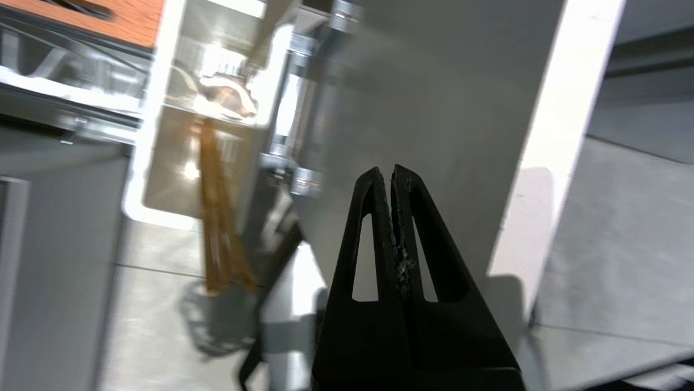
line length the surface at (109, 4) to the surface at (3, 43) = 5 inches
the surface at (3, 32) depth (from camera) = 13 inches
the surface at (2, 28) depth value = 12 inches
camera range to the surface at (76, 6) = 11 inches
